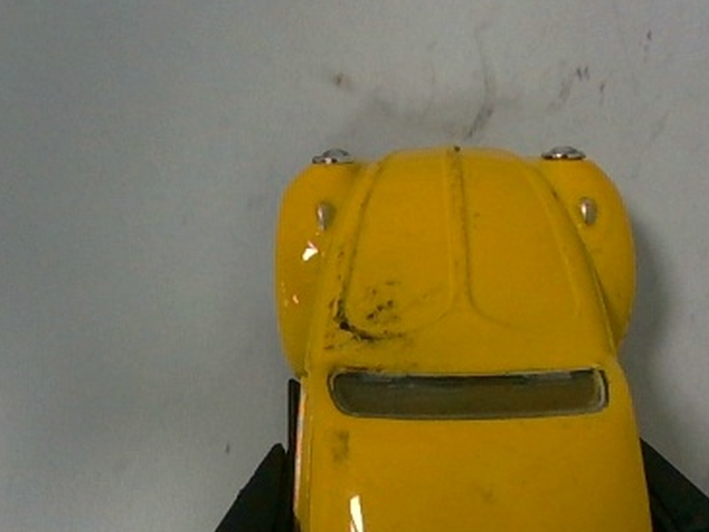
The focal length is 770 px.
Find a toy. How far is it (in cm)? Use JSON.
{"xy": [463, 305], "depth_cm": 8.9}
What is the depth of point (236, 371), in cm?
11.7
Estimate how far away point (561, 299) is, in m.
0.090
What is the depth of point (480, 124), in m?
0.128
